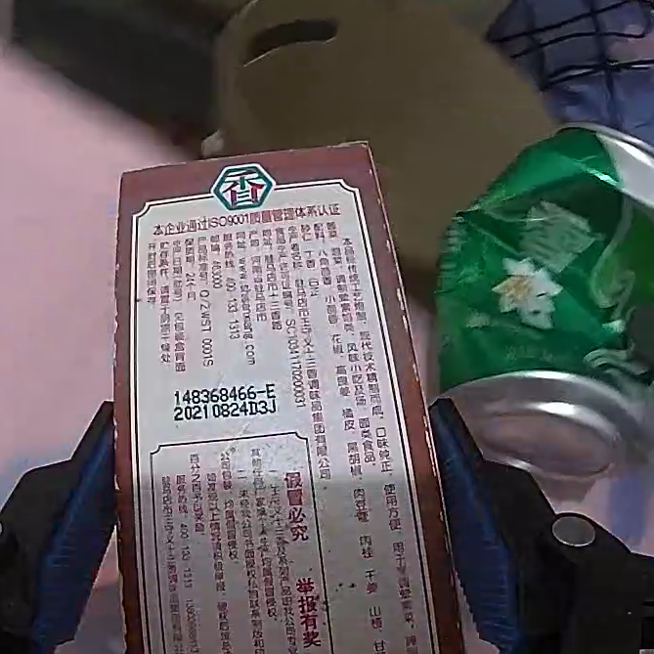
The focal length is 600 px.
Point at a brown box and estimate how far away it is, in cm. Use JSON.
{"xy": [284, 445], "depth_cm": 10.1}
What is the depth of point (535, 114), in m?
0.353
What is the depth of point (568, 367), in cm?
16.1
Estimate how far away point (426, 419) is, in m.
0.104
